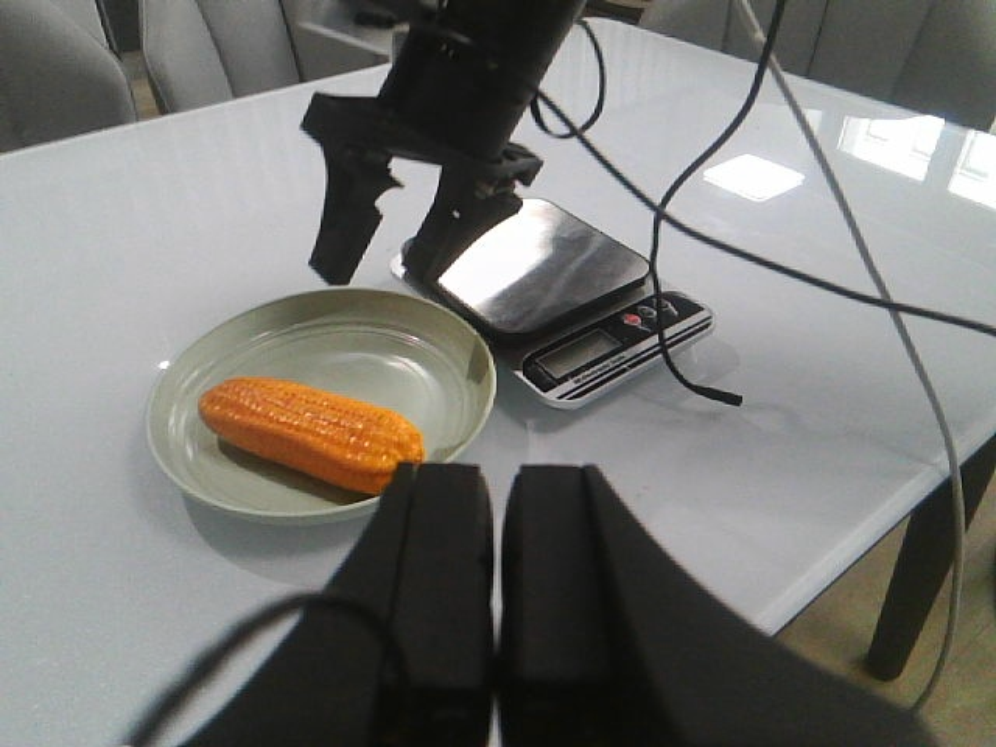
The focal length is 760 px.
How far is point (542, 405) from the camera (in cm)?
47.2
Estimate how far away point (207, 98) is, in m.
1.075
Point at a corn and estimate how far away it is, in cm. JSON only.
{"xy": [312, 434], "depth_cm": 39.3}
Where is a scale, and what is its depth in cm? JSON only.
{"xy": [536, 265], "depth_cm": 53.0}
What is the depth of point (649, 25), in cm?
108.7
